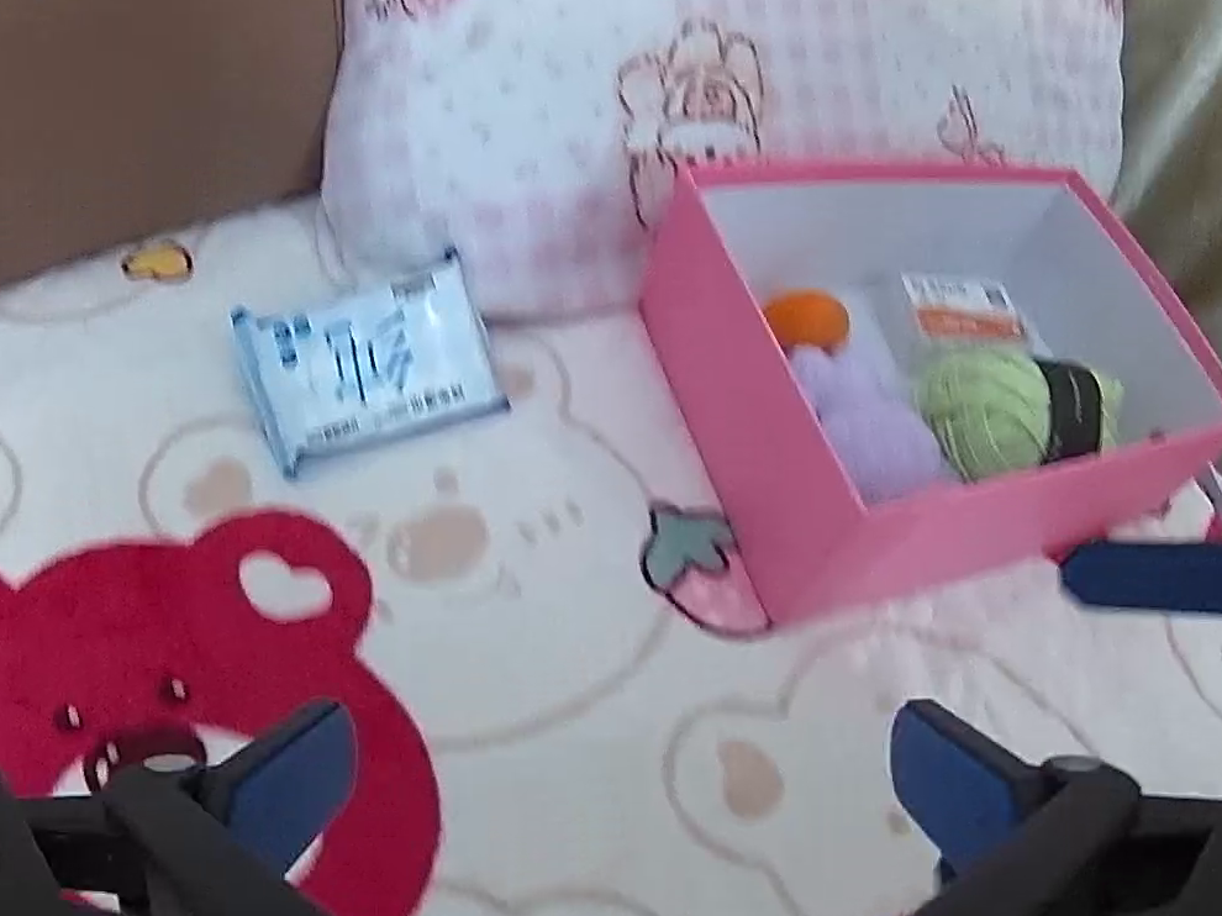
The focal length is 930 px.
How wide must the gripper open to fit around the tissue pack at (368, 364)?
Somewhere near 2.9 inches.
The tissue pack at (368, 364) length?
Somewhere around 4.8 inches.
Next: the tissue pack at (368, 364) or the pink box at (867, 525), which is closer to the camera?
Closer: the pink box
